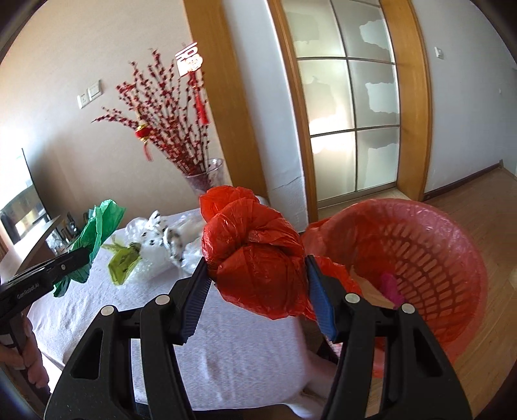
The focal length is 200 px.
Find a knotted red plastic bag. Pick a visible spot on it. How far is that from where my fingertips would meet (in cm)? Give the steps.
Where the fingertips would meet: pixel (259, 265), depth: about 12.9 cm
Knotted red plastic bag: pixel (256, 255), depth: about 10.3 cm
Ahead = object depth - fingertip depth = 10.3 - 12.9 = -2.6 cm
Right of the fingertips: about -0.2 cm
Down from the fingertips: about -1.3 cm
Distance = sqrt(ahead^2 + right^2 + down^2) = sqrt((-2.6)^2 + (-0.2)^2 + (-1.3)^2) = 2.9 cm
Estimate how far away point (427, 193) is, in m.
1.173
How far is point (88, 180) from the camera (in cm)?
84.1
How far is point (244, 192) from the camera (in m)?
0.140
